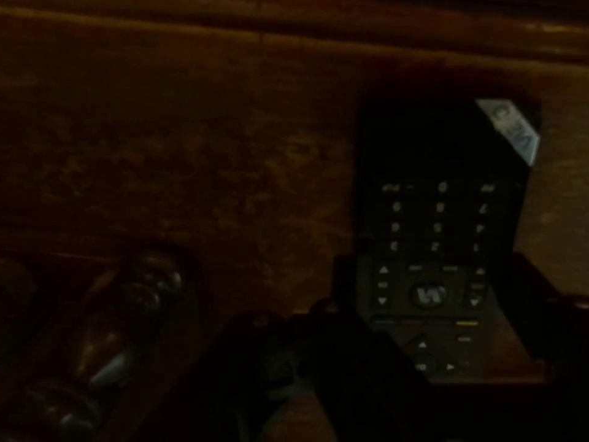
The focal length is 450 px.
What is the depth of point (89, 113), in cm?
16.0
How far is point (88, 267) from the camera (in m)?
0.170
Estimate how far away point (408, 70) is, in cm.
14.6
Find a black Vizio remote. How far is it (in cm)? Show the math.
Location: (445, 152)
Edges: (356, 234), (512, 243)
Span in the image = √((512 - 356)² + (243 - 234)²) = 156 px
Physical span ≈ 5.1 cm
Depth = focal length · physical span / span in the image = 450 · 5.1 / 156 = 14.7 cm
